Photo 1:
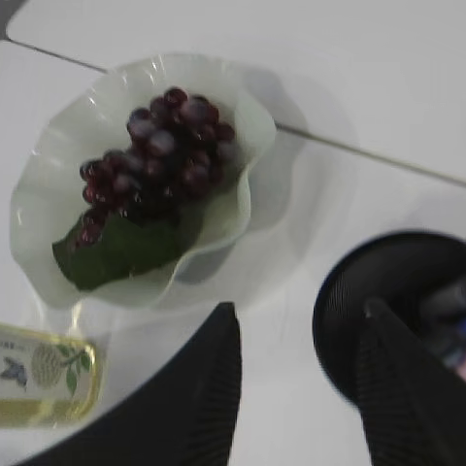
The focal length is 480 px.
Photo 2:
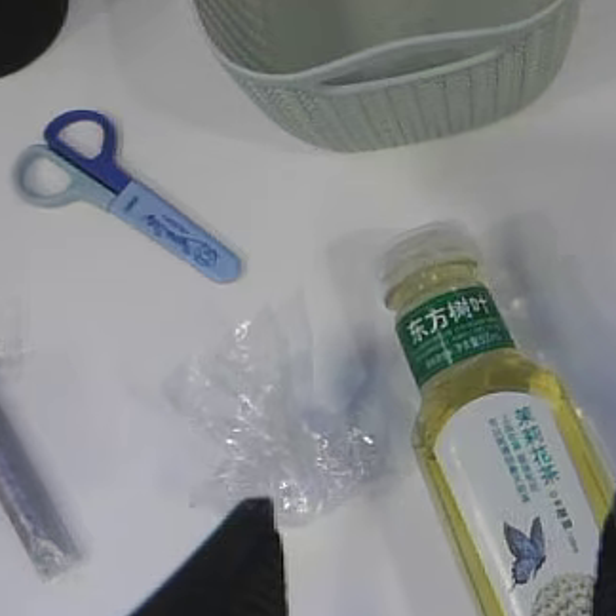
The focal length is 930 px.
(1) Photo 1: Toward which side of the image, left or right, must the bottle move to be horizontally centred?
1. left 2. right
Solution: 2. right
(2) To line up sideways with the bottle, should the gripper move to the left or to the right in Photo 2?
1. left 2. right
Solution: 2. right
